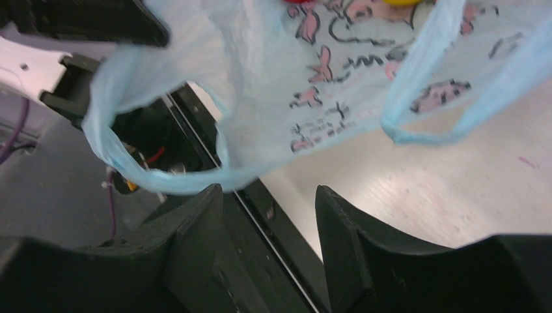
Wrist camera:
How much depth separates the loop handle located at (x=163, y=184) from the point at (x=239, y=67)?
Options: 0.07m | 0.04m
0.07m
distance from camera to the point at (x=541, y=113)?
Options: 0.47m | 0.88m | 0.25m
0.25m
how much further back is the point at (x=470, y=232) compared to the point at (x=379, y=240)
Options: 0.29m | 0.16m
0.16m
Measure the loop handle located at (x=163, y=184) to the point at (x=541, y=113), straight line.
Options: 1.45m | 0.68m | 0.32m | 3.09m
0.32m
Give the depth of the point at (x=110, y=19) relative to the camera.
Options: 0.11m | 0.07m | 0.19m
0.19m
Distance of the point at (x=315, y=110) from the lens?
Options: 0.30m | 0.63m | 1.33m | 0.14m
0.30m
